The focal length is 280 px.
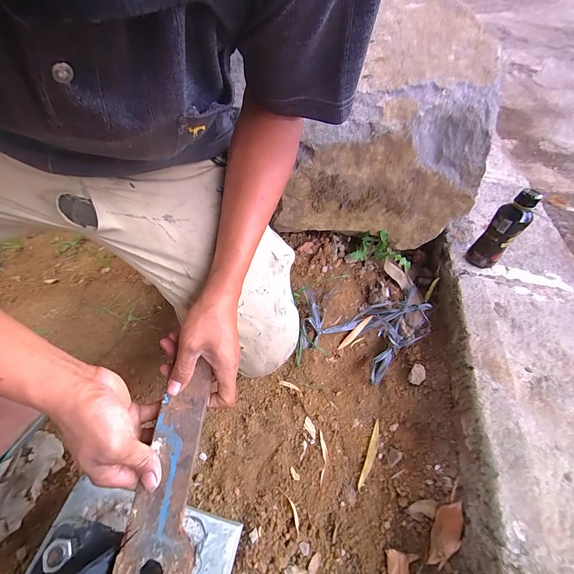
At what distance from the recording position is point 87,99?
0.176 metres

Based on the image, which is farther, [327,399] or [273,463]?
[327,399]

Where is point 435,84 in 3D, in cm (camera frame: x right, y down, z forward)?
(20.6, -28.2, 39.2)

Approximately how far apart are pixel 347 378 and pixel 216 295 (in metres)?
0.302

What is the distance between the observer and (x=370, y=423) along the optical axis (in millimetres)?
460

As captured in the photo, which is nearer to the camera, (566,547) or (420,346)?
(566,547)

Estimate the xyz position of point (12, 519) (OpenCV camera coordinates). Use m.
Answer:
(-0.388, 0.329, 0.398)

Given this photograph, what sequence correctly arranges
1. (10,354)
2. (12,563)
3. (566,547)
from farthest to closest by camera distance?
(12,563), (566,547), (10,354)

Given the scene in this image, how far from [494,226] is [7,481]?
889 mm

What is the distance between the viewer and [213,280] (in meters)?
0.332

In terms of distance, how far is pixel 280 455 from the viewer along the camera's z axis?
428 millimetres

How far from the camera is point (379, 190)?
459 mm

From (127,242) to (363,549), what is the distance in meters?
0.504

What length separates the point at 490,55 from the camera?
439 mm

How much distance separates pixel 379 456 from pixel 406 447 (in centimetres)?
4.4

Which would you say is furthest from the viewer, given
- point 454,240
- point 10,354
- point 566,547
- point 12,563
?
point 454,240

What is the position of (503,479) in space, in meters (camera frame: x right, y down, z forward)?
(0.261, 0.231, 0.339)

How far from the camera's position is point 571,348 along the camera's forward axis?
45.9 cm

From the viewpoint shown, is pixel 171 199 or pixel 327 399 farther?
pixel 327 399

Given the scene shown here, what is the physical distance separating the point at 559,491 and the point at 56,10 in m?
0.581

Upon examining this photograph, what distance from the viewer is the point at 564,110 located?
1362mm

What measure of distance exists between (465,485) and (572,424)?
0.165 meters

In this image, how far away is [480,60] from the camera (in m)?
0.432
